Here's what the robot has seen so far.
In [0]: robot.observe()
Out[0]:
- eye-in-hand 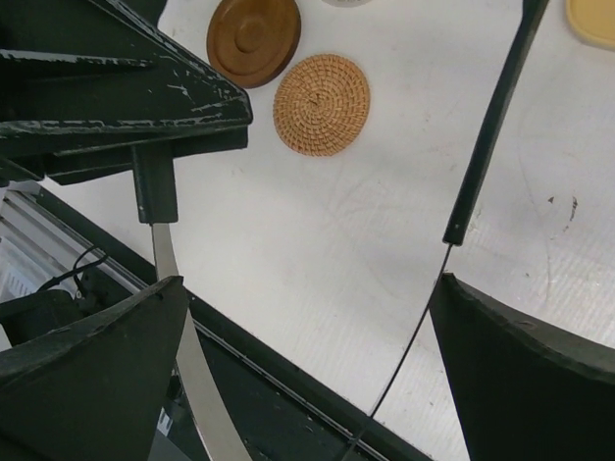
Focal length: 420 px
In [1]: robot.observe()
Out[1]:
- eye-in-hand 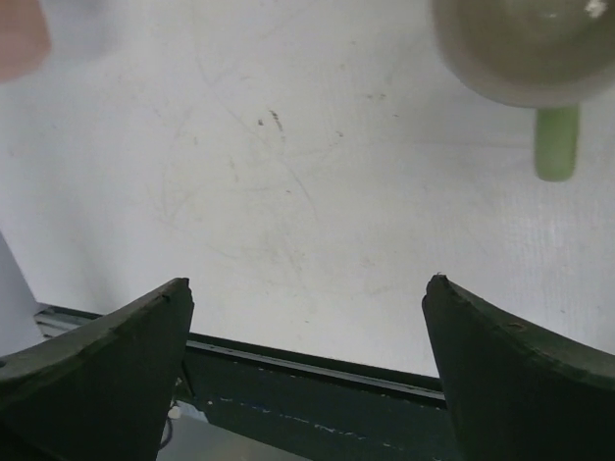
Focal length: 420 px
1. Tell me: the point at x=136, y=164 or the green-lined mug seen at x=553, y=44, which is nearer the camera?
The closer one is the green-lined mug seen at x=553, y=44.
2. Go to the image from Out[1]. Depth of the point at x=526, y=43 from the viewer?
Close to 224 mm.
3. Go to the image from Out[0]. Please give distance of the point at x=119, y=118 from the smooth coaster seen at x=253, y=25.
That's roughly 347 mm.
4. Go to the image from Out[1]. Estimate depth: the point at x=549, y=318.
Its depth is about 286 mm.
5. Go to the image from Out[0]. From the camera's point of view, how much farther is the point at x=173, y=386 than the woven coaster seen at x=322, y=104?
Depth difference is 70 mm.
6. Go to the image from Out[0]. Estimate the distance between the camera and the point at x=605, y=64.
I'd say 308 mm.
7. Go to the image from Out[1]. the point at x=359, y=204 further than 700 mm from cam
no
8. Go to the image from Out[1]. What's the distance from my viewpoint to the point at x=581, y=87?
Around 143 mm.
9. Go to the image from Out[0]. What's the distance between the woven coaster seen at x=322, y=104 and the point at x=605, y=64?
I get 226 mm.
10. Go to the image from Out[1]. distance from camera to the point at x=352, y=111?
Estimated at 299 mm.
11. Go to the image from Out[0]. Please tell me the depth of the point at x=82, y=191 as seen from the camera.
Estimated at 551 mm.
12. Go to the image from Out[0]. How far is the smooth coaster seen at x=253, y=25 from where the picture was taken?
Maybe 436 mm.
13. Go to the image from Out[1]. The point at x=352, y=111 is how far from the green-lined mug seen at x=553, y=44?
Estimated: 126 mm.
